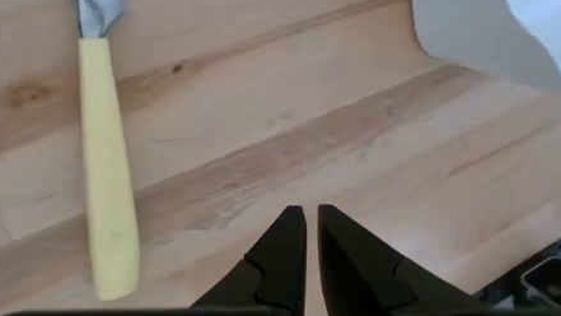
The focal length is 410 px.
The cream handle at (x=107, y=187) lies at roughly 16.3 cm from the camera.
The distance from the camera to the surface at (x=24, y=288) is 16.9 cm.
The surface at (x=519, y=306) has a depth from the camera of 31.2 cm.
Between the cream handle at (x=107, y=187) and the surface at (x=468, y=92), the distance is 20.2 cm.
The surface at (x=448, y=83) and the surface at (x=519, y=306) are 19.0 cm apart.
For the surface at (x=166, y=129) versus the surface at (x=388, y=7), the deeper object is the surface at (x=388, y=7).
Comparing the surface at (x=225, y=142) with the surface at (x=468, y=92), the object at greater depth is the surface at (x=468, y=92).
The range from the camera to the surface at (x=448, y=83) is 23.3 cm.
